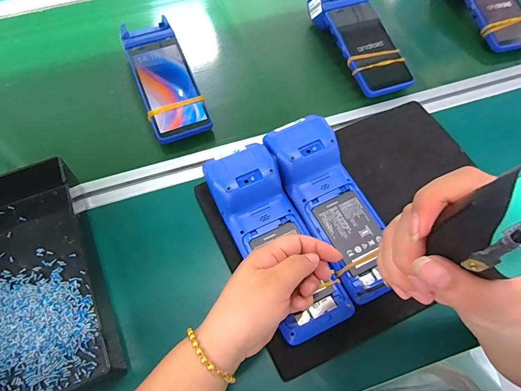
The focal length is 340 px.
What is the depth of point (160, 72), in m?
0.48
